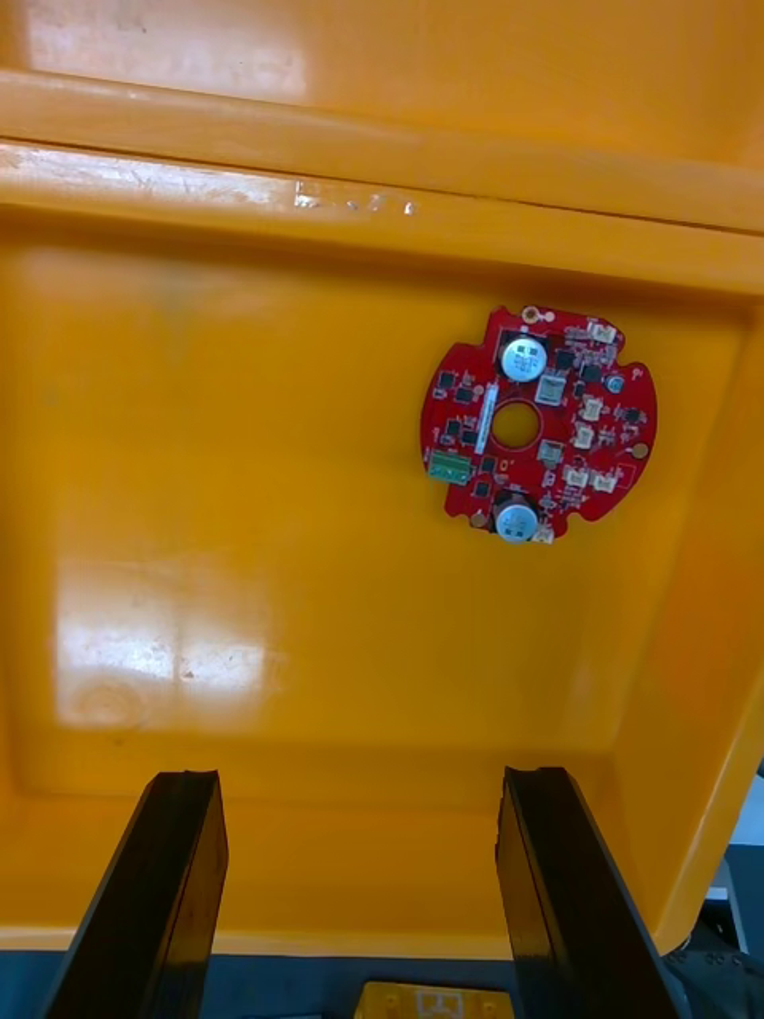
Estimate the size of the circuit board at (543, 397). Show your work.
Real size ≈ 8.8 cm
Endpoints: (517, 541), (559, 311)
Apparent size = √((559 − 517)² + (541 − 311)²) = 234 px
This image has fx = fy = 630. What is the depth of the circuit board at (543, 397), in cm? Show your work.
Depth = focal length × real size / apparent size = 630 × 8.8 / 234 = 23.7 cm
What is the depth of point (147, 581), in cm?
27.3
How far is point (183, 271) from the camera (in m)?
0.23
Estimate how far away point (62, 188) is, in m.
0.16
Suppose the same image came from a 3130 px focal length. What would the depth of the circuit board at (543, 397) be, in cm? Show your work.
Depth = focal length × real size / apparent size = 3130 × 8.8 / 234 = 117.7 cm
